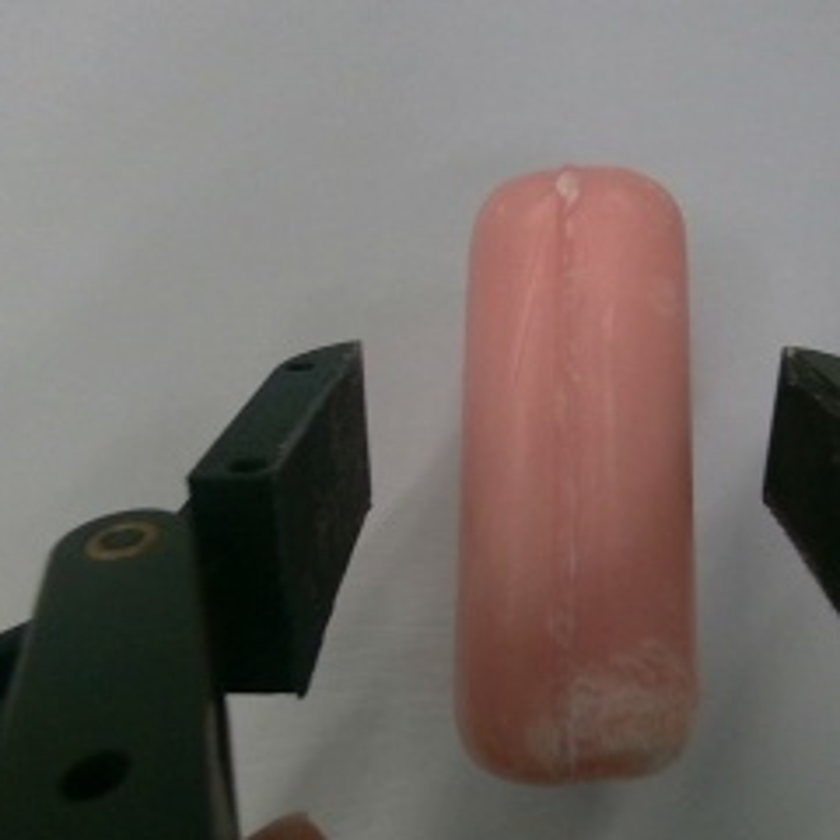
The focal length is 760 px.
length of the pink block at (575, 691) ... 76 millimeters
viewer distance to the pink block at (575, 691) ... 86 millimeters
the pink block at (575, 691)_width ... 28 millimeters
